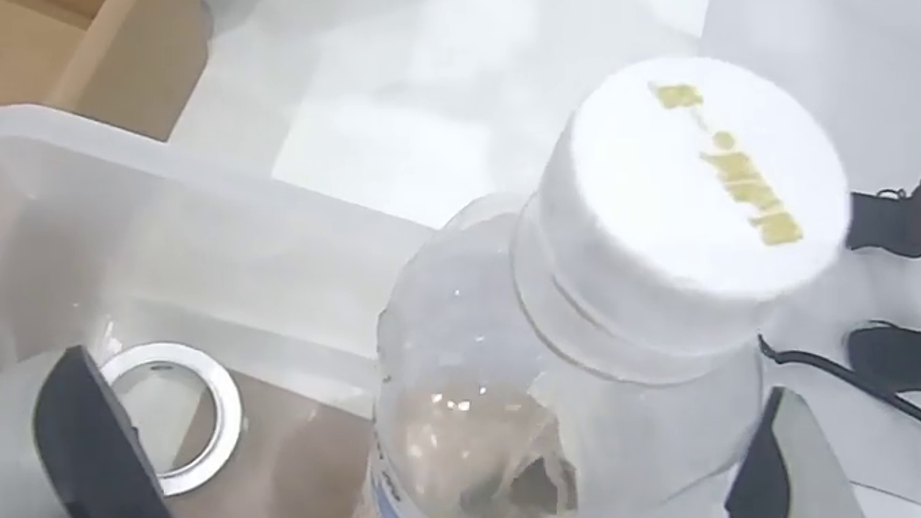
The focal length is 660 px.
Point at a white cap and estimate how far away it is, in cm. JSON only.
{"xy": [693, 195], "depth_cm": 7.2}
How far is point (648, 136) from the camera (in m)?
0.074
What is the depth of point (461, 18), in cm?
28.0
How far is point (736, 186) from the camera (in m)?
0.073
